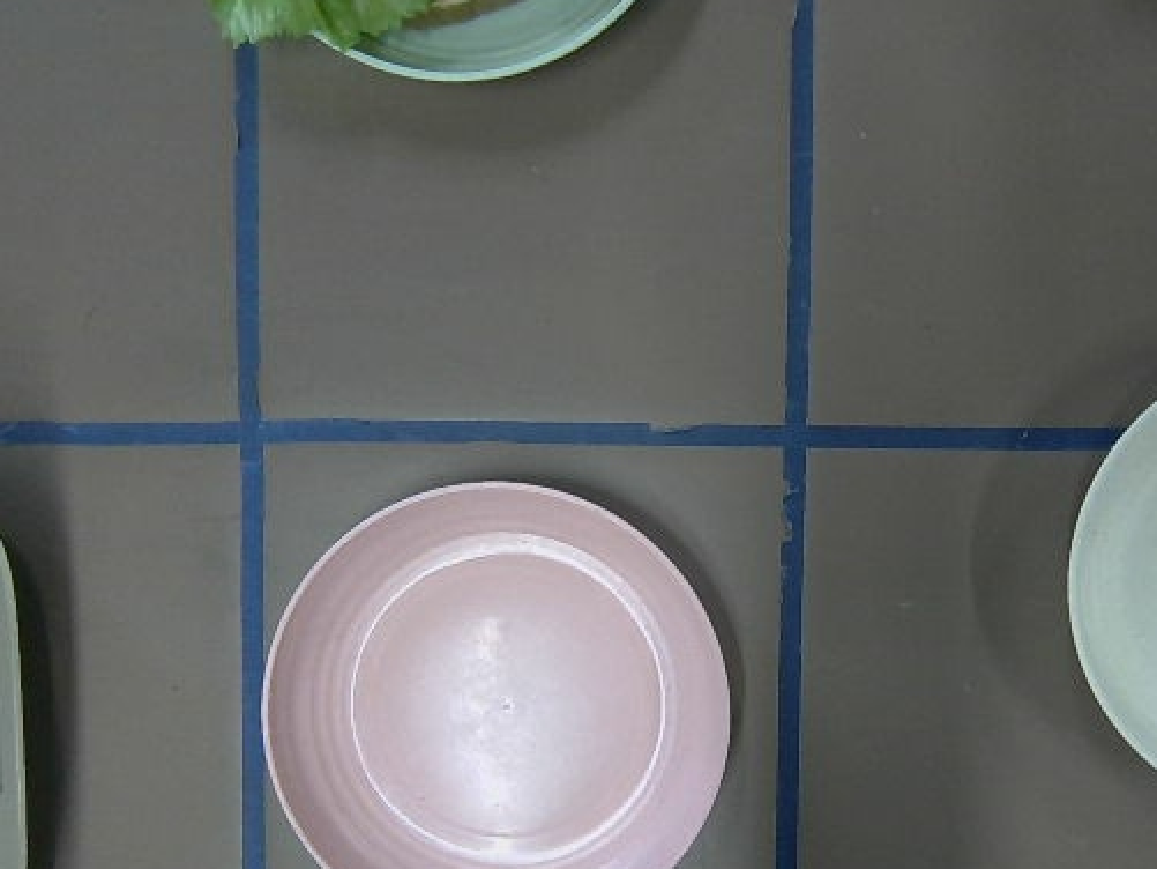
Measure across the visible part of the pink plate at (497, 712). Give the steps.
Actual span ≈ 20.5 cm
Edge pixels: (273, 638), (718, 786)
Span in pixels = sqrt((718 - 273)^2 + (786 - 638)^2) = 469 px
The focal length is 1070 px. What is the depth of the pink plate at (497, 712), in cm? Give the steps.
Distance = focal length * actual span / span in pixels = 1070 * 20.5 / 469 = 46.8 cm
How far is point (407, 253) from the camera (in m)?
0.476
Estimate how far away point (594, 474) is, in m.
0.483
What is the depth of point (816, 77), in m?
0.471
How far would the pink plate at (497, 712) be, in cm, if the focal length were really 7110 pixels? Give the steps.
Distance = focal length * actual span / span in pixels = 7110 * 20.5 / 469 = 310.8 cm
